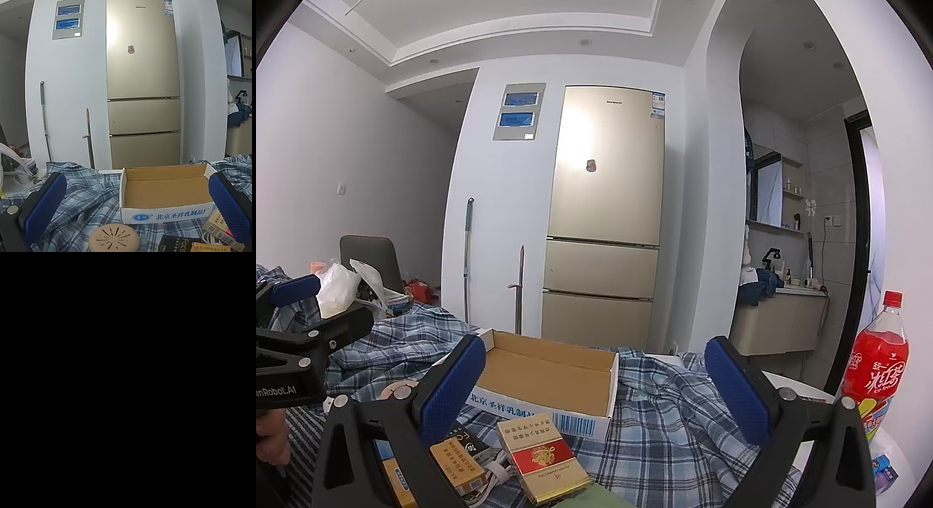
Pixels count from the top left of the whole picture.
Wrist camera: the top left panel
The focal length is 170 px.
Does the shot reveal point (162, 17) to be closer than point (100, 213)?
No

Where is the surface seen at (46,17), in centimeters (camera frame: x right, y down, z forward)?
(-93.0, -121.3, 149.3)

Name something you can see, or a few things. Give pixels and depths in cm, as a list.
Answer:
- rumpled blue plaid cloth (83, 202): 32.6 cm
- round tan powder puff (114, 239): 22.9 cm
- open cardboard box (166, 194): 37.7 cm

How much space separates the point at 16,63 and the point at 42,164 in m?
2.662

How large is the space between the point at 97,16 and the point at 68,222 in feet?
6.123

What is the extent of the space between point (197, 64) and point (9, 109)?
3.388 m

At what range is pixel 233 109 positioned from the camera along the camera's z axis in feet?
4.356

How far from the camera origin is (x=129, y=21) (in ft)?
3.581

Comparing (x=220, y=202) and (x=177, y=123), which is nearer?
(x=220, y=202)

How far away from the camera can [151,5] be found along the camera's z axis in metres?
1.078

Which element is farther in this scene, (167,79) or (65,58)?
(65,58)

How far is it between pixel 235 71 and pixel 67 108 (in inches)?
79.96

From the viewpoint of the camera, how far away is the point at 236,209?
0.215 ft

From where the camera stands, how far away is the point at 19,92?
3.230 metres

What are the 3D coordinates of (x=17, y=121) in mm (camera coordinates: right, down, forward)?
(-2360, -84, 3168)

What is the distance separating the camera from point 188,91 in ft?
5.283

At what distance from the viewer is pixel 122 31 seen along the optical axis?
110.2cm

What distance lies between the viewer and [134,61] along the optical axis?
1.144 meters
